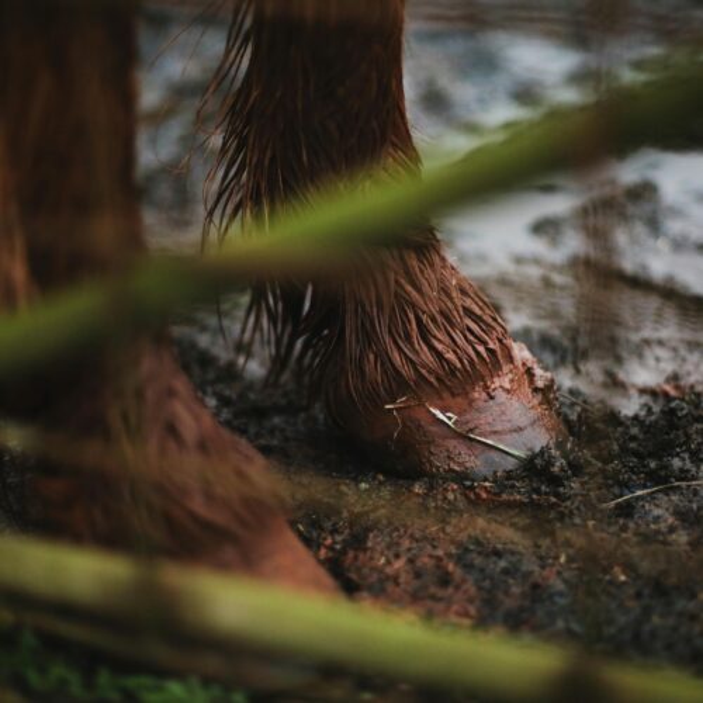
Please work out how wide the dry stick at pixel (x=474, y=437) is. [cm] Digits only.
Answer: 0.4
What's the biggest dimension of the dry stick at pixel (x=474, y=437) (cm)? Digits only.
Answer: 6.5
